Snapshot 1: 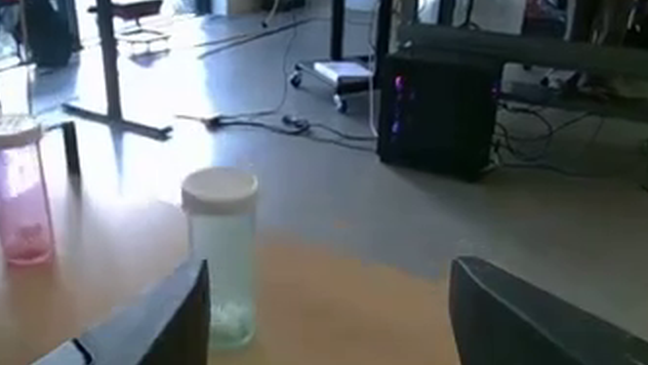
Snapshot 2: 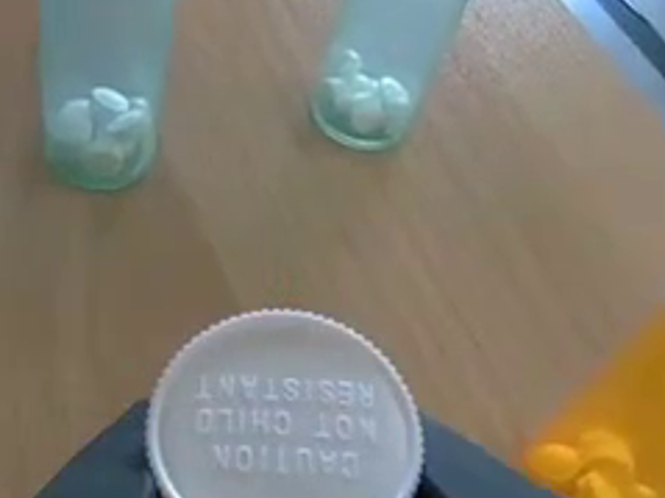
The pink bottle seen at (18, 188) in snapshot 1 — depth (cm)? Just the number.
26
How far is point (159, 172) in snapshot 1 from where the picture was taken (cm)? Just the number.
269
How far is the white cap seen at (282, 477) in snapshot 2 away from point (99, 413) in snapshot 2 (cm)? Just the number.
7
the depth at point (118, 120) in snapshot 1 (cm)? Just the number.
317
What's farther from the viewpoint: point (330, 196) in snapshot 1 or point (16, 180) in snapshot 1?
point (330, 196) in snapshot 1
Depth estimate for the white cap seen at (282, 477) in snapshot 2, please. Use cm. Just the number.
8
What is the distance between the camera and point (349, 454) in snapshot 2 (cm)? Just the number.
8
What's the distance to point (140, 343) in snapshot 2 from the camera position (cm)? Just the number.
16
